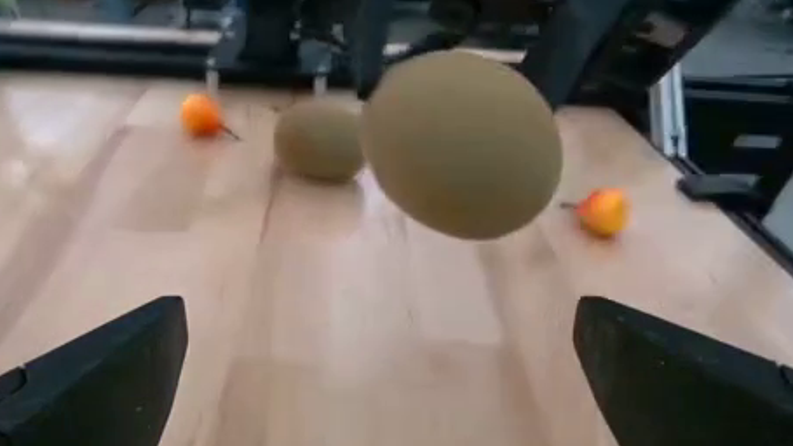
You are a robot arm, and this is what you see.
Question: What is the lateral distance, with direction, from the gripper tips to the kiwi seen at 459,128?
Answer: 0.9 inches right.

Question: Along the gripper's forward direction, how far do the fingertips have left to the kiwi seen at 459,128?
Answer: 2.1 inches.

